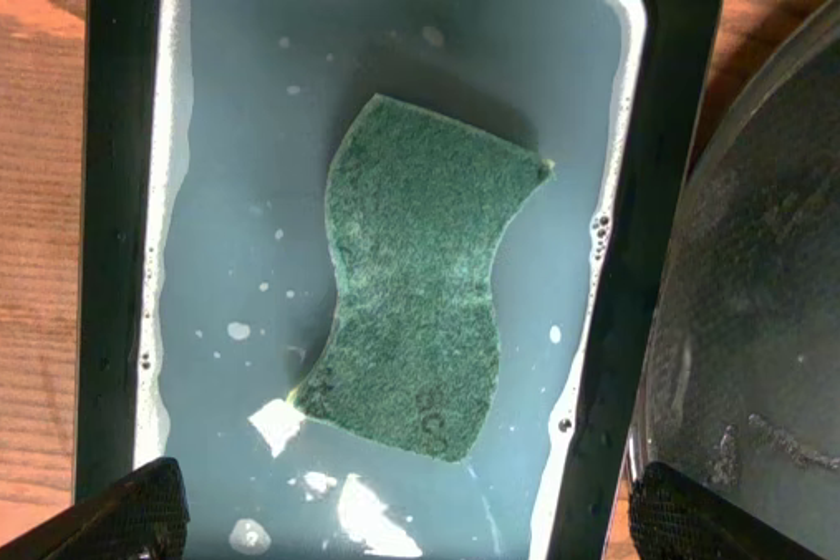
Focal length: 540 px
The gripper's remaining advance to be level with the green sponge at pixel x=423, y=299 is 10 centimetres.
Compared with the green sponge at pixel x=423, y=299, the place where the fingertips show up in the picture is lower.
